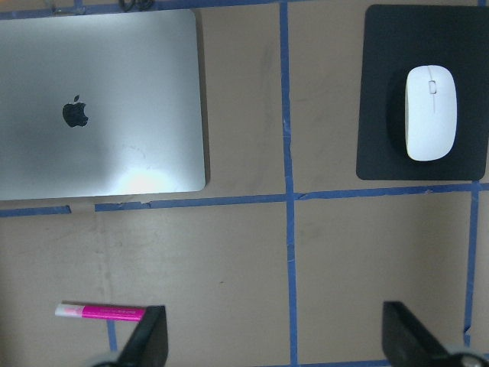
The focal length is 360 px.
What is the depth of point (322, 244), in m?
0.466
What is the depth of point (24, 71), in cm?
42.4
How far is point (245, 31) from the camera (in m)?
0.424
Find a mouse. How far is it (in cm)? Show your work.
Position in the image: (430, 108)
Edges: (430, 65), (430, 160)
Apparent size = 160 - 65 = 95 px
True size ~ 11.2 cm
Depth = focal length * true size / apparent size = 360 * 11.2 / 95 = 42.4 cm
